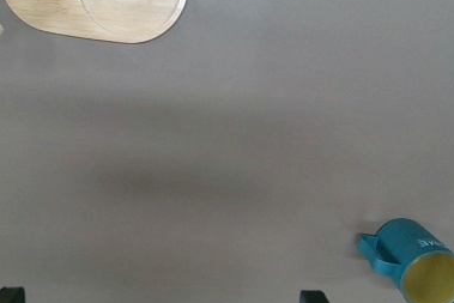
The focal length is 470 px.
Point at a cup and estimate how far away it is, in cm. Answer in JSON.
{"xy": [431, 277], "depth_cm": 56.3}
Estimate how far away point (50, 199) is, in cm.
60.7
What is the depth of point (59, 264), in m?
0.629
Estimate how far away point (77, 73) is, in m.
0.570
